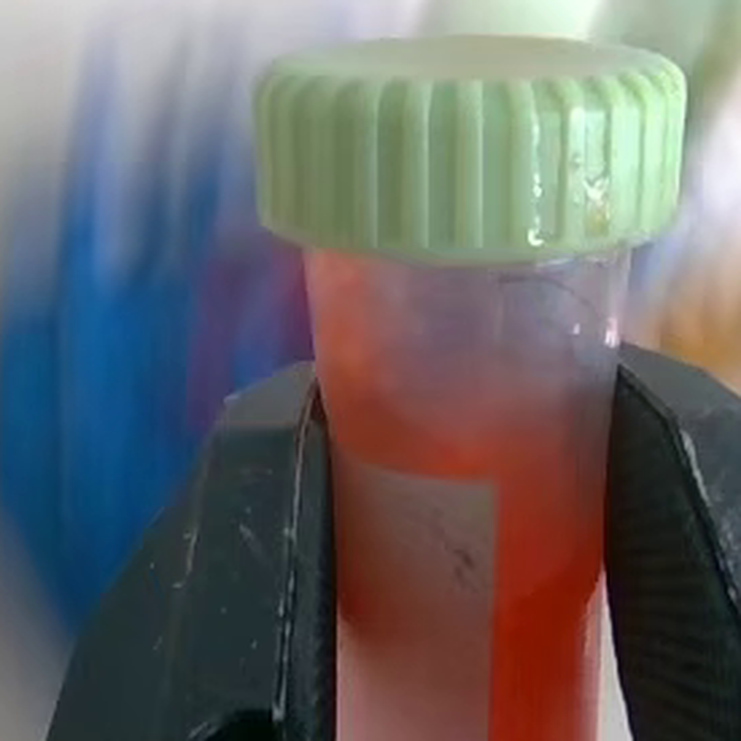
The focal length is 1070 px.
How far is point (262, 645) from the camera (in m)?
0.062
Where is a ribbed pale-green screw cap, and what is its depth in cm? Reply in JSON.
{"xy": [462, 149], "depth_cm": 7.1}
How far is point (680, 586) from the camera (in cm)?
7.0
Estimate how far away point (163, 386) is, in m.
0.214
